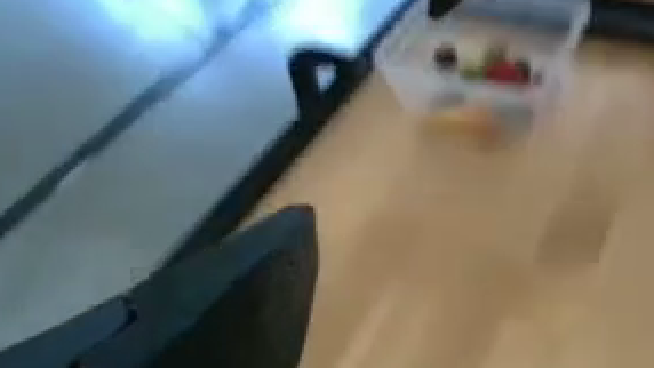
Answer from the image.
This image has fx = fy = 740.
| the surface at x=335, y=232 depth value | 0.62 m |
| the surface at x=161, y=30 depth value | 2.67 m |
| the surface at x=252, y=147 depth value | 2.12 m |
